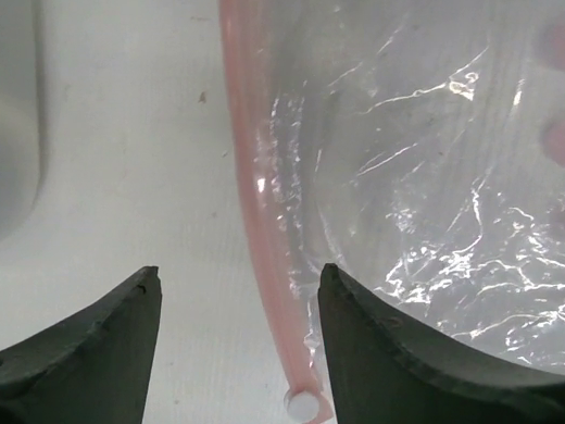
* **pink zipper visible:** Yes.
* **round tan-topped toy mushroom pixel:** Not visible.
* **bag position in the image:** (477, 172)
